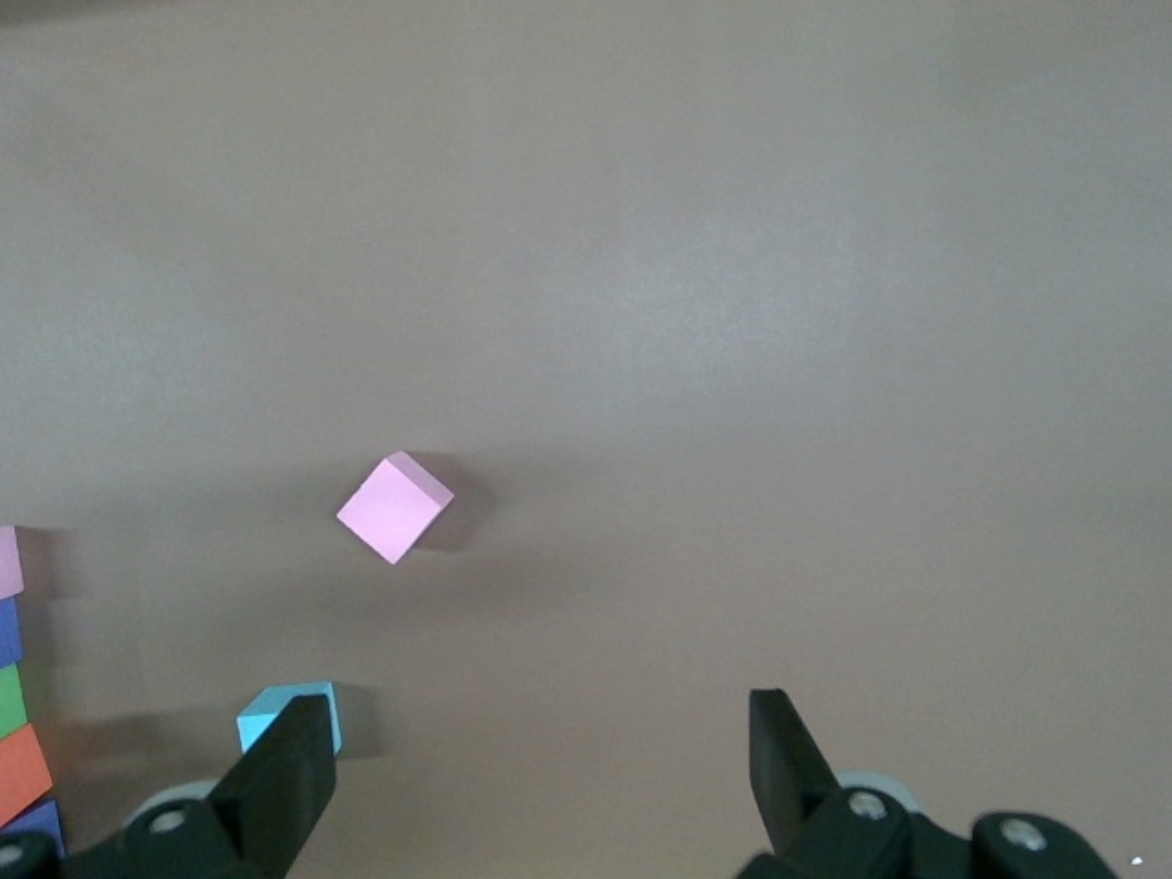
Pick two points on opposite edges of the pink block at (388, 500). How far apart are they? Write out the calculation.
Real size ≈ 5.8 cm
Endpoints: (366, 481), (423, 530)
Size in the image = √((423 − 366)² + (530 − 481)²) = 75 px
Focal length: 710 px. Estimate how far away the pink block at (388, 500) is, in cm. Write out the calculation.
Distance from the camera = focal length × real size ÷ size in the image = 710 × 5.8 ÷ 75 = 54.9 cm
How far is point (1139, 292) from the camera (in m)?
0.59
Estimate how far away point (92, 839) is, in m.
0.64
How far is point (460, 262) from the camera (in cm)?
59.1
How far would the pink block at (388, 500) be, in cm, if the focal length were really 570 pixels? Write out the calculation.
Distance from the camera = focal length × real size ÷ size in the image = 570 × 5.8 ÷ 75 = 44.1 cm
